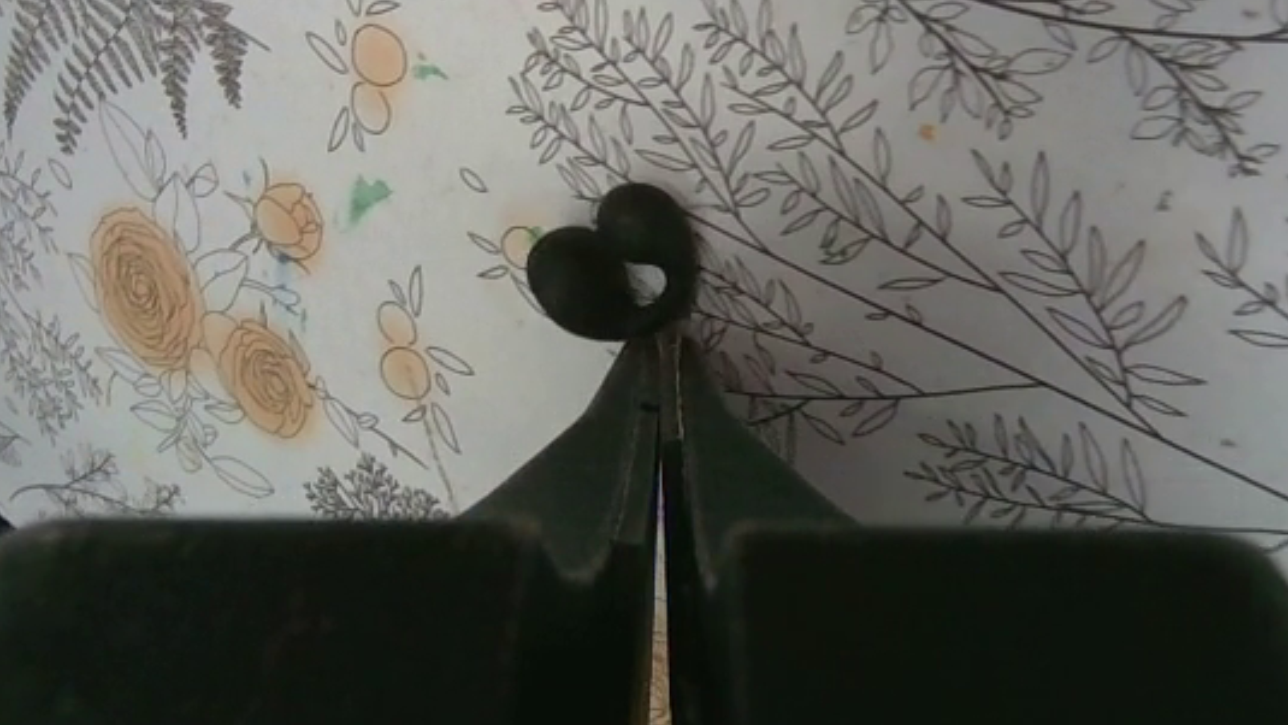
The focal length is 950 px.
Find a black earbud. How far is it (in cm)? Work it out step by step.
Location: (578, 263)
Edges: (551, 317), (689, 225)
Size in the image = √((689 - 551)² + (317 - 225)²) = 166 px
True size ≈ 2.7 cm
Depth = focal length × true size / size in the image = 950 × 2.7 / 166 = 15.5 cm
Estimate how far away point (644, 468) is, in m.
0.094
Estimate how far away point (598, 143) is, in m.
0.150
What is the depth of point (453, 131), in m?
0.163
